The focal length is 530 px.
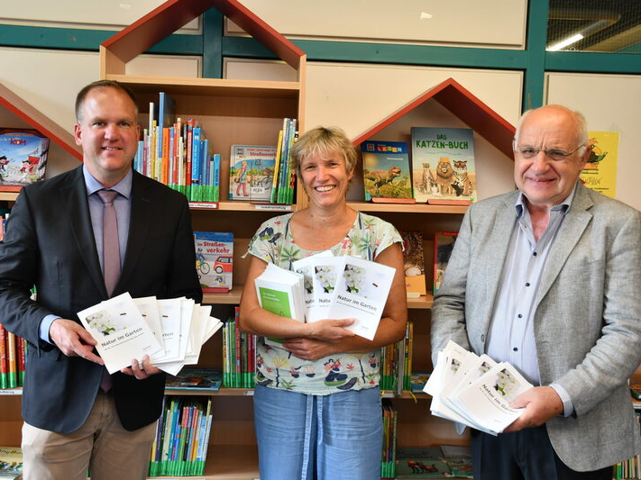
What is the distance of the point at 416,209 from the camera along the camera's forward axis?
2803mm

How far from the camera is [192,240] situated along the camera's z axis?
2147mm

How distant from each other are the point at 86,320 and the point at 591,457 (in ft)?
5.70

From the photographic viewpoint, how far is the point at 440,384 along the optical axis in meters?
1.76

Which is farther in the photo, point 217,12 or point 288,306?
point 217,12

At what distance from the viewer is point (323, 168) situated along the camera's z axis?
2.11 m

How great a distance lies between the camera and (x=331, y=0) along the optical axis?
3121 millimetres

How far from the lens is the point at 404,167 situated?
9.89 ft

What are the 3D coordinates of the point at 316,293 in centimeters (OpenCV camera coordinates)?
(-1, 20, 200)

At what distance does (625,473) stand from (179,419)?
8.06ft

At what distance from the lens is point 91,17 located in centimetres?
306

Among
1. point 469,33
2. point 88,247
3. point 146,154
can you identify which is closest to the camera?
point 88,247

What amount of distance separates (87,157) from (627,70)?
311 cm

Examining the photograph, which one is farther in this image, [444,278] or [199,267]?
[199,267]

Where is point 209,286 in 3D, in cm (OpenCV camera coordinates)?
(-59, 25, 286)

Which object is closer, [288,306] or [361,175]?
[288,306]

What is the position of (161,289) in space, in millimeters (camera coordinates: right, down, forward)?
(-603, 188, 2022)

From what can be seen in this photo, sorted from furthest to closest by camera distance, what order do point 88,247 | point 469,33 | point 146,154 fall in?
point 469,33 > point 146,154 > point 88,247

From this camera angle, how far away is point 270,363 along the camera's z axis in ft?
7.00

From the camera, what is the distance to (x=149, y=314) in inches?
72.2

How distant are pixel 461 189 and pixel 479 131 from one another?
44 cm

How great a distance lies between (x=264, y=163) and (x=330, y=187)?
36.0 inches

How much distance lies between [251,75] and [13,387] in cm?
211
